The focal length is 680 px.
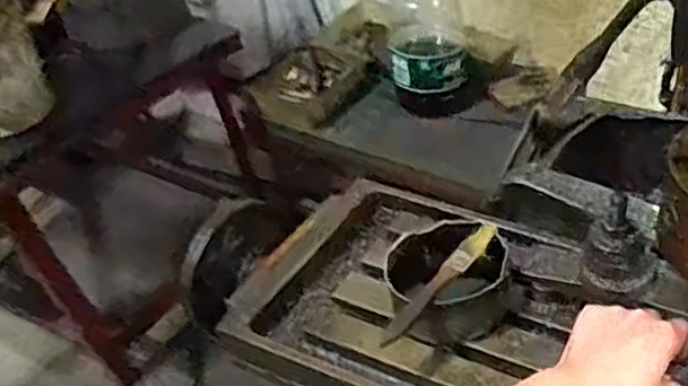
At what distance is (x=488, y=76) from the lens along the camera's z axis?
164.9 cm

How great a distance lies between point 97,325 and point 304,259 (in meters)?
1.379

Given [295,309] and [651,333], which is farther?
[295,309]

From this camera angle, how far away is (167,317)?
5.805ft

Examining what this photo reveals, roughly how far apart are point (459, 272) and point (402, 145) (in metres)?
1.158

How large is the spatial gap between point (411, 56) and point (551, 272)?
40.97 inches

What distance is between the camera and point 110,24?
1.661 metres

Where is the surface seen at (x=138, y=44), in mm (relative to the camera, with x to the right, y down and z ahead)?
(-439, -329, 1750)

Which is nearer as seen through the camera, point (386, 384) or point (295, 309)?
point (386, 384)

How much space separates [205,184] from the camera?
242.2 centimetres

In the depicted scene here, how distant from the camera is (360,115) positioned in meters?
1.700

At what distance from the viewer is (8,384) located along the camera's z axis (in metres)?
2.025

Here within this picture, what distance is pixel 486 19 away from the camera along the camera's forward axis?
1.888 meters

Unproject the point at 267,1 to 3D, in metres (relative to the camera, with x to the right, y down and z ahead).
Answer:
(-0.202, -0.569, 2.232)

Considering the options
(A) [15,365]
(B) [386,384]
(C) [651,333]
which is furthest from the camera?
(A) [15,365]

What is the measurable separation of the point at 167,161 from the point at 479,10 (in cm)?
104.2

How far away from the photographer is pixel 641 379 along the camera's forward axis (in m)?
0.417

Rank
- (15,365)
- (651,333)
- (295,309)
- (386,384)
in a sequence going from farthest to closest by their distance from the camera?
(15,365) → (295,309) → (386,384) → (651,333)

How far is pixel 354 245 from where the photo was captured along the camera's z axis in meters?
0.748

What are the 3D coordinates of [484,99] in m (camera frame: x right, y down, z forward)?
(0.352, -0.228, 1.671)

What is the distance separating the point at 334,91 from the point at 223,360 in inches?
26.41

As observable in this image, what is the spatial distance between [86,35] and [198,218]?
3.249 ft
